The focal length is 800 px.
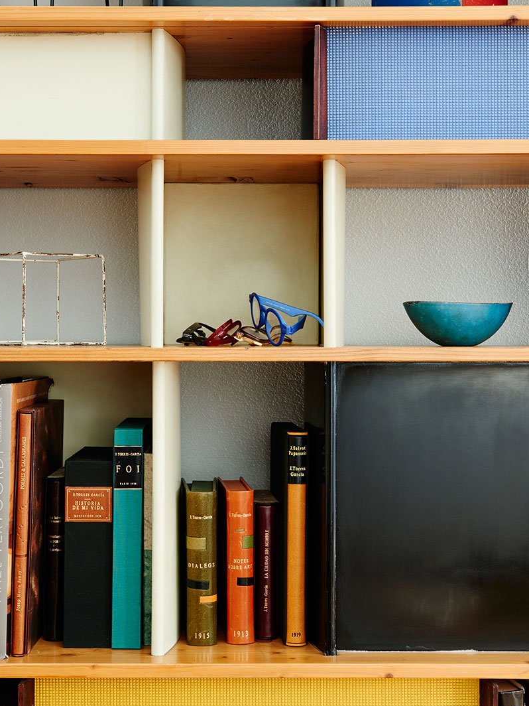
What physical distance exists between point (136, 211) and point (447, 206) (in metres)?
0.63

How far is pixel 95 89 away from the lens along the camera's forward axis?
1285 mm

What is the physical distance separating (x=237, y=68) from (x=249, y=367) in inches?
23.0

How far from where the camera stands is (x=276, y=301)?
1.44 metres

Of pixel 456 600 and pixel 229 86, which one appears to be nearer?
pixel 456 600

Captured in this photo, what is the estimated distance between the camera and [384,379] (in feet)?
4.26

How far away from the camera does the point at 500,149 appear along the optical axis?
1.27m

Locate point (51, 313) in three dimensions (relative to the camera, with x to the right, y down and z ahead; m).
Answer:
(-0.43, -0.08, 1.60)

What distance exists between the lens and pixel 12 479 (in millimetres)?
1290

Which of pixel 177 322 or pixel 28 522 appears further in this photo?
pixel 177 322

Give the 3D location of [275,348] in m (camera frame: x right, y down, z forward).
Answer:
(0.02, -0.01, 1.26)

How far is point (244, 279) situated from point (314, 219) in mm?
183

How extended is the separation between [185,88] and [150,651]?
1.06 metres

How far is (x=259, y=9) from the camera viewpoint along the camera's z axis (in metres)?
1.25

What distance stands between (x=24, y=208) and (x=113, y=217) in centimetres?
18

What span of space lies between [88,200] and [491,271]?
32.7 inches

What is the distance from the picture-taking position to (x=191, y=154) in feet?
4.11

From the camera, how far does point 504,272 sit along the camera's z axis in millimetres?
1645

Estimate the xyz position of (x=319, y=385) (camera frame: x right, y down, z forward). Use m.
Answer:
(0.09, 0.05, 1.36)

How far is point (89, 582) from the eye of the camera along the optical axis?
132cm

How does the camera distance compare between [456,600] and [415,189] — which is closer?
[456,600]
